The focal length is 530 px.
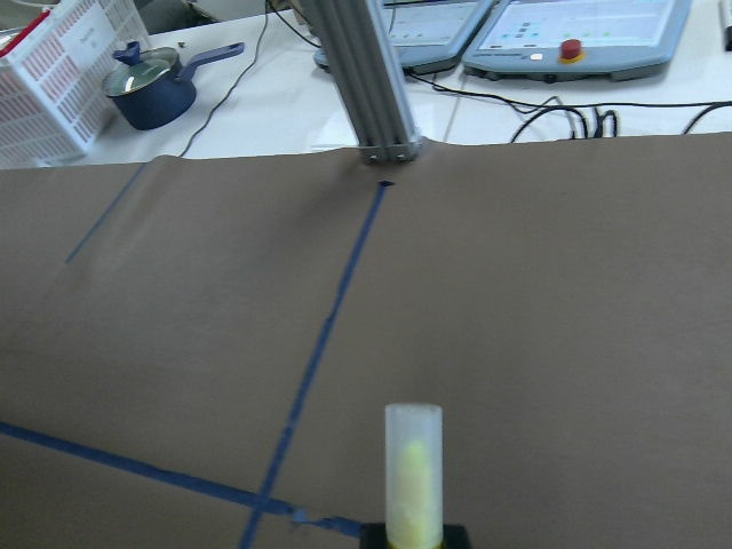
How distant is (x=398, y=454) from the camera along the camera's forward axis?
0.466ft

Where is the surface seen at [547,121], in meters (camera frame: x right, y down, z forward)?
(0.243, -0.204, 0.714)

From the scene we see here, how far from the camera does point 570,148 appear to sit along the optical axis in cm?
52.8

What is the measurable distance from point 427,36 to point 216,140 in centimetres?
42.0

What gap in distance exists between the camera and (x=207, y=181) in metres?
0.69

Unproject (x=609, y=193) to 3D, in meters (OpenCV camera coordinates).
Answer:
(0.218, -0.071, 0.477)

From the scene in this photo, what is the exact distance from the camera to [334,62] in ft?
1.68

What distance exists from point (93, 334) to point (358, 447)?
0.34 m

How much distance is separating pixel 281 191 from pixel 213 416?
285mm

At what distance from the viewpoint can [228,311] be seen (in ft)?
1.73

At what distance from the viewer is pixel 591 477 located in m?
0.33

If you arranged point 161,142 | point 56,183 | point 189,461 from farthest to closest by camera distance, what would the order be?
point 161,142
point 56,183
point 189,461

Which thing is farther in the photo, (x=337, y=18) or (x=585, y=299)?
(x=337, y=18)

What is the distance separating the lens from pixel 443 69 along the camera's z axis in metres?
0.88

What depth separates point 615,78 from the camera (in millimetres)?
725

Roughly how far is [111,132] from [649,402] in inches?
44.96

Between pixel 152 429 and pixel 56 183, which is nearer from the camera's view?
pixel 152 429

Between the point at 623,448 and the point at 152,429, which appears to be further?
the point at 152,429

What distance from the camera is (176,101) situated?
1.06m

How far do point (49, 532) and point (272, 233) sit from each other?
1.100 ft

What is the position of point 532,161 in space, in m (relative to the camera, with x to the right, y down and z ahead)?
(0.166, -0.112, 0.533)

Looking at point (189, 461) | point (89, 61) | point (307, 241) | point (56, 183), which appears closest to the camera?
point (189, 461)

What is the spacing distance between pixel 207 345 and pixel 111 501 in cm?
15.0
